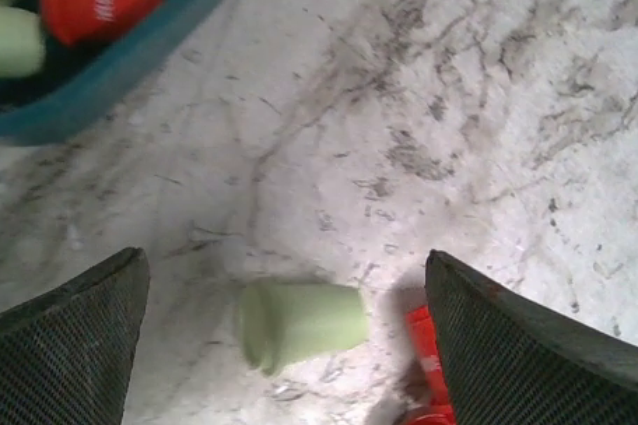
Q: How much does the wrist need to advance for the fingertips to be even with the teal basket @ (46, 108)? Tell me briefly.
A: 4.0 centimeters more.
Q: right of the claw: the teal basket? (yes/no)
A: No
